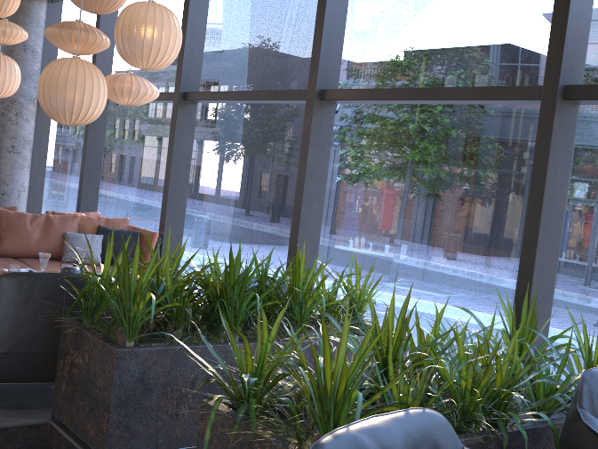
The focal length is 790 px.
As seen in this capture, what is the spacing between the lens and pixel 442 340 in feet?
11.3

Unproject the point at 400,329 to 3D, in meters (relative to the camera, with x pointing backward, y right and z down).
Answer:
(-3.32, 0.43, 0.44)

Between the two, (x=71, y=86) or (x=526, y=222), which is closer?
(x=526, y=222)

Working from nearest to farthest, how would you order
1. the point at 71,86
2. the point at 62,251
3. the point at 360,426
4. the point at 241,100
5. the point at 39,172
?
the point at 360,426, the point at 71,86, the point at 241,100, the point at 62,251, the point at 39,172

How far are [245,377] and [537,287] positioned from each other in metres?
1.89

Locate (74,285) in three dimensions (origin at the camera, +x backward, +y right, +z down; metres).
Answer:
(-4.31, -1.19, 0.33)

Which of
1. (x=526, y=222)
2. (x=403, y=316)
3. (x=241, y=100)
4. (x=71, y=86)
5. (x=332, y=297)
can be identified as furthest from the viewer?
(x=241, y=100)

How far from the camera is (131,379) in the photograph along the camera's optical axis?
3651 mm

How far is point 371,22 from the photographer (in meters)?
5.43

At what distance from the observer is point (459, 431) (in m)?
2.85

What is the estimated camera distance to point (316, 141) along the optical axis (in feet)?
18.5

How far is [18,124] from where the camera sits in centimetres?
1004

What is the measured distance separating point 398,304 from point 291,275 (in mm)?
946

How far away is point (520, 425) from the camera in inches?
112

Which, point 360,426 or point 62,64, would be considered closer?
point 360,426

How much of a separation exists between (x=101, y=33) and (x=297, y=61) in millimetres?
1463

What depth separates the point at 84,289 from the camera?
3.85 meters

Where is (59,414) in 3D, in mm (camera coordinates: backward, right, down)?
(-4098, -1205, 963)

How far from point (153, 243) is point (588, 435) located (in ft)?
16.8

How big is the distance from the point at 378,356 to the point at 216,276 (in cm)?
131

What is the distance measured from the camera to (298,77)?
610 cm

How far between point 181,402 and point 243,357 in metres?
0.92

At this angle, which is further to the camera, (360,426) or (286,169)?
(286,169)
